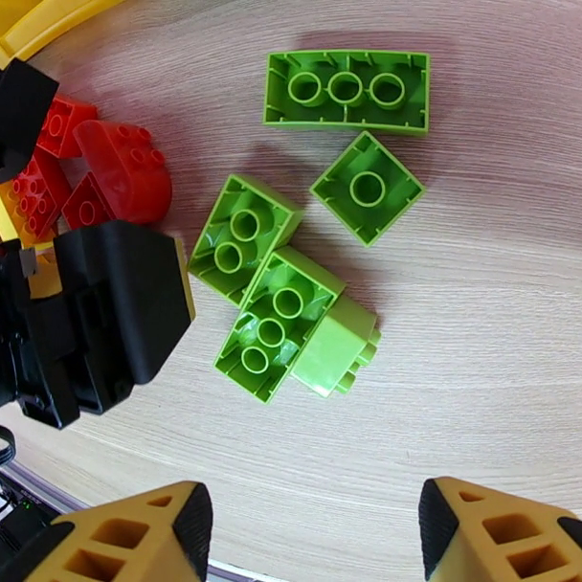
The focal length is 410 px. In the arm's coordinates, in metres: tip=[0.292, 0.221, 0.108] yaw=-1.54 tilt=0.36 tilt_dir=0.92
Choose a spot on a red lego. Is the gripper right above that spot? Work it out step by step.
Red lego: pixel (130, 172)
Where the gripper would land: (376, 356)
Error right in the image ≈ -0.105 m
Error up in the image ≈ 0.086 m
Image right, in the arm's axes = (cos(yaw), sin(yaw)) = (cos(-1.54), sin(-1.54)) = (0.031, -1.000)
Image up, in the arm's axes = (-sin(yaw), cos(yaw)) = (1.000, 0.031)
Move = error right · image right + error up · image up = -0.105 · (0.031, -1.000) + 0.086 · (1.000, 0.031) = (0.083, 0.108) m
New position = tip + move = (0.292, 0.221) + (0.083, 0.108) = (0.375, 0.329) m
Length of the move = √(0.083² + 0.108²) = 0.136 m
Lined up (within 0.02 m)? 0.136 ≥ 0.02, so no
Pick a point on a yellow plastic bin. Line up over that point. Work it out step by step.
Yellow plastic bin: pixel (39, 23)
Where the gripper would land: (376, 356)
Error right in the image ≈ -0.181 m
Error up in the image ≈ 0.192 m
Image right, in the arm's axes = (cos(yaw), sin(yaw)) = (cos(-1.54), sin(-1.54)) = (0.031, -1.000)
Image up, in the arm's axes = (-sin(yaw), cos(yaw)) = (1.000, 0.031)
Move = error right · image right + error up · image up = -0.181 · (0.031, -1.000) + 0.192 · (1.000, 0.031) = (0.186, 0.187) m
New position = tip + move = (0.292, 0.221) + (0.186, 0.187) = (0.478, 0.408) m
Length of the move = √(0.186² + 0.187²) = 0.264 m
Lined up before moving (within 0.02 m)? 0.264 ≥ 0.02, so no
